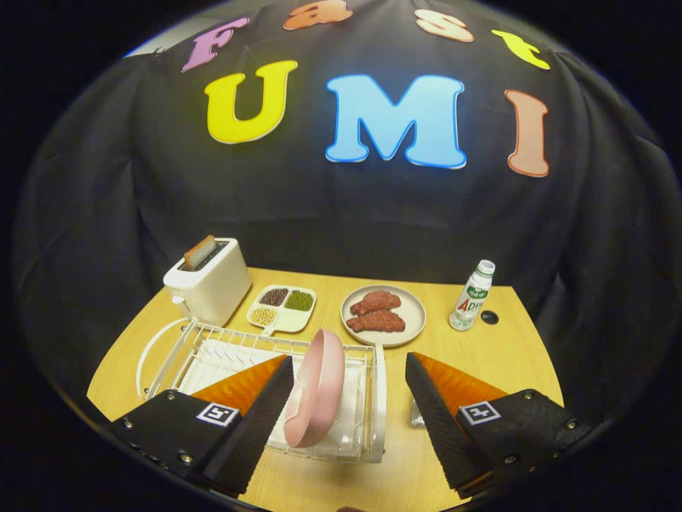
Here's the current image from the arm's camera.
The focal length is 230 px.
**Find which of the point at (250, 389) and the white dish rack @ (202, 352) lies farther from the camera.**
the white dish rack @ (202, 352)

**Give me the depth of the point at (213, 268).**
47.0 centimetres

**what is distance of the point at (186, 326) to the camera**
47.6 centimetres

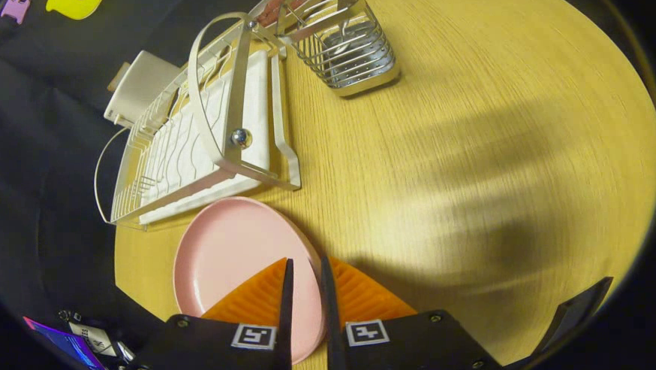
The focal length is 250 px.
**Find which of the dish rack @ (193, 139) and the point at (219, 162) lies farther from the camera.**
the dish rack @ (193, 139)

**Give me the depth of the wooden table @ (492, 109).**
14.1 centimetres

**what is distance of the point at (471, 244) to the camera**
12.6 centimetres

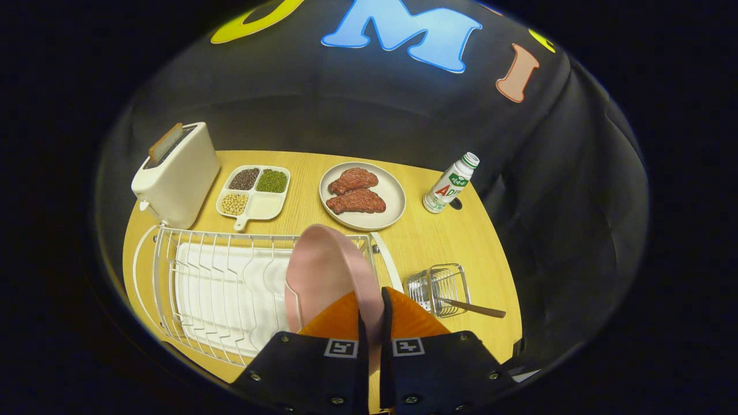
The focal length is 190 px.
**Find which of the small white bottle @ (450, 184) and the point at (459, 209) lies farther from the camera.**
the point at (459, 209)

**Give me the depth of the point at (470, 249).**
44.0 centimetres

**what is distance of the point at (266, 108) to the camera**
36.0 centimetres

